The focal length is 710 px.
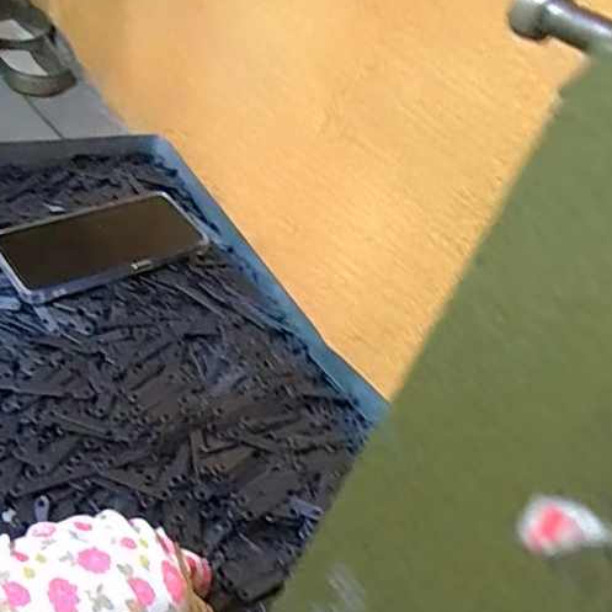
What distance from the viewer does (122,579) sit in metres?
0.279

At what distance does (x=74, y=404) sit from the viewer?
0.437 meters

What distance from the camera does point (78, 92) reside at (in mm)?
2552

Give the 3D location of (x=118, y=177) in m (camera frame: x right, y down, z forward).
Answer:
(-0.176, -0.119, 0.654)

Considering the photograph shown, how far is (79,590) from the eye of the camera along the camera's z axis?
26.6 cm

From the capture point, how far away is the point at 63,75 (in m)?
2.516

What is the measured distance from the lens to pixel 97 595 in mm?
268

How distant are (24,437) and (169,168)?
0.362 m

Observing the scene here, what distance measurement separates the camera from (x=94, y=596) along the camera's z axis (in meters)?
0.267

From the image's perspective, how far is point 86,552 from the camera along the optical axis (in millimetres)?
284

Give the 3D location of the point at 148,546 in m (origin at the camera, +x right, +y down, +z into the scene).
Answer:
(-0.070, 0.107, 0.302)

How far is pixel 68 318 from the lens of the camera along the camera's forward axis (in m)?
0.497

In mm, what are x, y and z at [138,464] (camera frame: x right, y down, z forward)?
(-103, 98, 419)

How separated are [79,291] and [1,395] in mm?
110
